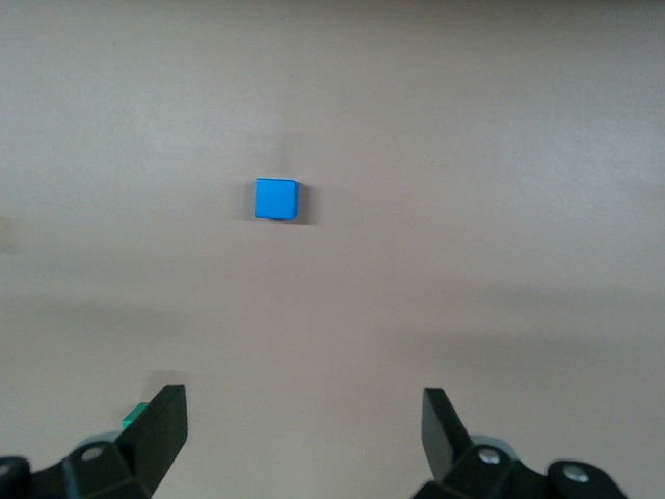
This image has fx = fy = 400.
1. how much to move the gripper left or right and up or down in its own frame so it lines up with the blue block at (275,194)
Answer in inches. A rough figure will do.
left: 2 inches, then up: 4 inches
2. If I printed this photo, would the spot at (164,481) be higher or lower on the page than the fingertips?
lower
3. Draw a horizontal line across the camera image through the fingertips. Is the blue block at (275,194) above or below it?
above
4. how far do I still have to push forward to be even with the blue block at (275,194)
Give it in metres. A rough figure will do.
roughly 0.34 metres
